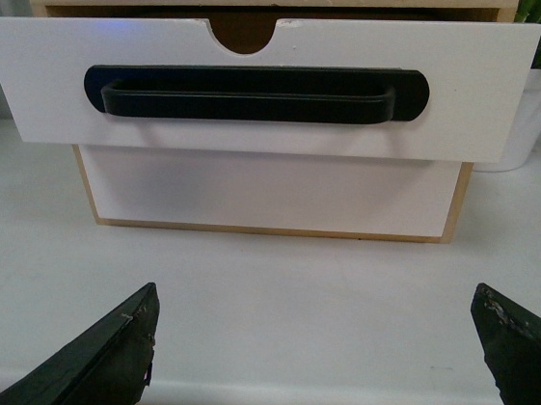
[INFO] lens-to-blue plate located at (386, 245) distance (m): Blue plate not found
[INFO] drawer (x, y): (256, 125)
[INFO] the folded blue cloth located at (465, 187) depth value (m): Not in frame
